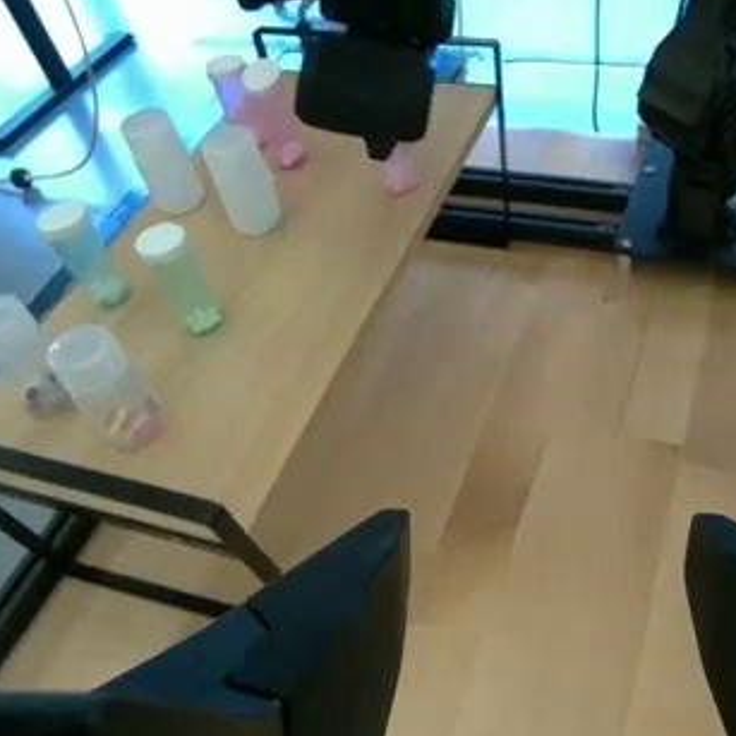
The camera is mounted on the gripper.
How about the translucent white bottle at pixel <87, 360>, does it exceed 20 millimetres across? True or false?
True
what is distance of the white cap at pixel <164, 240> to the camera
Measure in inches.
About 15.8 inches from the camera.
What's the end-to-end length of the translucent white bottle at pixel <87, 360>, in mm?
around 68 millimetres
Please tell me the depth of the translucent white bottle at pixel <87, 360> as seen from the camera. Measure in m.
0.357 metres.
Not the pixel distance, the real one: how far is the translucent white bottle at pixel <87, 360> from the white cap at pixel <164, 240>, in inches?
~3.2 inches
